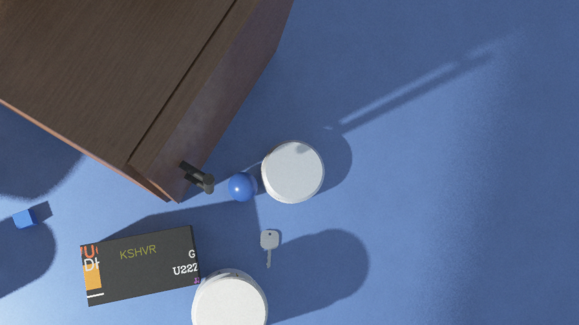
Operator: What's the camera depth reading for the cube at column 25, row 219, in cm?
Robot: 61.5
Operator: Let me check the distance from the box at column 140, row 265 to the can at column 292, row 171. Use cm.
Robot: 22.4
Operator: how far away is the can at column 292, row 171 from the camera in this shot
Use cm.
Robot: 66.0
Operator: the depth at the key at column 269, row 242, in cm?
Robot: 67.4
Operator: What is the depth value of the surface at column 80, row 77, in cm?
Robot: 33.1
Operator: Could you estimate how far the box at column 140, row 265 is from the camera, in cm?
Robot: 58.5
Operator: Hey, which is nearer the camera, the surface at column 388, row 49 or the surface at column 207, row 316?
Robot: surface at column 207, row 316
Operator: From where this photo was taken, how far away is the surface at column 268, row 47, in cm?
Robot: 59.3
